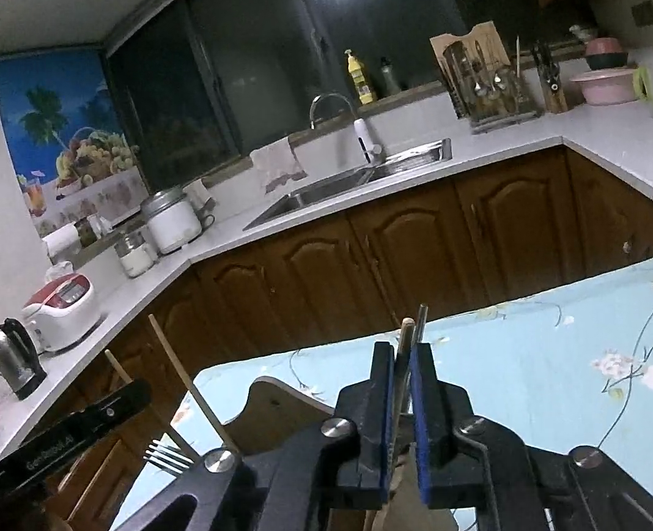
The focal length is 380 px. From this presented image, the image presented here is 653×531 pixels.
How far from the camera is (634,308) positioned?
318 mm

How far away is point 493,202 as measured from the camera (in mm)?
1052

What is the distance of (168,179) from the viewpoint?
2197 millimetres

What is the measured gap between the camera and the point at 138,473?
98.0cm

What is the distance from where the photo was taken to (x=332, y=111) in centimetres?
163.8

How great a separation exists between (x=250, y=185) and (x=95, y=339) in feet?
3.691

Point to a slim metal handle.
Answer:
(419, 327)

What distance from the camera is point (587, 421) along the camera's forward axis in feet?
0.817

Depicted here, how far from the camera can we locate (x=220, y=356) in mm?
1519

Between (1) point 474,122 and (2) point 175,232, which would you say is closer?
(1) point 474,122

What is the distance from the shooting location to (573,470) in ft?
0.180

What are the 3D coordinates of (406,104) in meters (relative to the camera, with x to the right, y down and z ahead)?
(0.325, -0.696, 1.494)

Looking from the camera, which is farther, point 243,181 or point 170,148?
point 170,148

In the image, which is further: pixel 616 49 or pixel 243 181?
pixel 243 181

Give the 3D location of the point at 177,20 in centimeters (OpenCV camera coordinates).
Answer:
(-95.9, -140.9, 176.5)

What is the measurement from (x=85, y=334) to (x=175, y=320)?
37.2 centimetres

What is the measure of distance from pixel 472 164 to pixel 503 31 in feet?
2.857

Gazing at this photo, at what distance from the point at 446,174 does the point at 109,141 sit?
6.586ft
